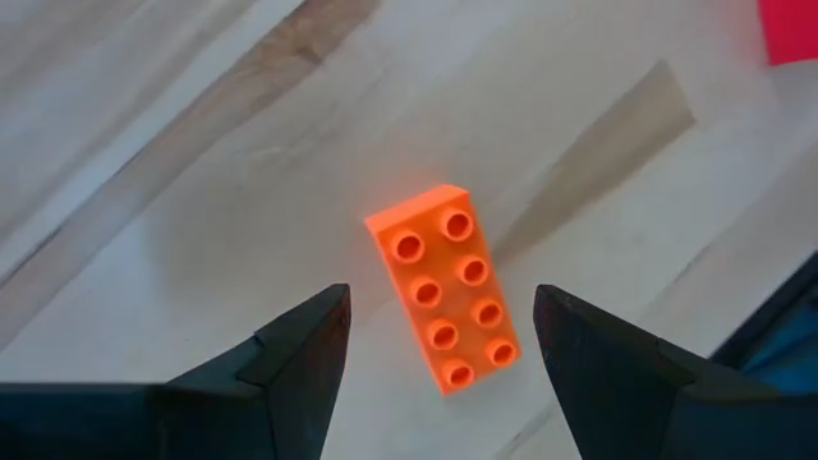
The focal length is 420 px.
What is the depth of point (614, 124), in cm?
15.9
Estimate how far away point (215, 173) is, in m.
0.129
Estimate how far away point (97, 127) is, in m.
0.119
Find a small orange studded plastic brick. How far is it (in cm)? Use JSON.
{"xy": [424, 230], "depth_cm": 12.3}
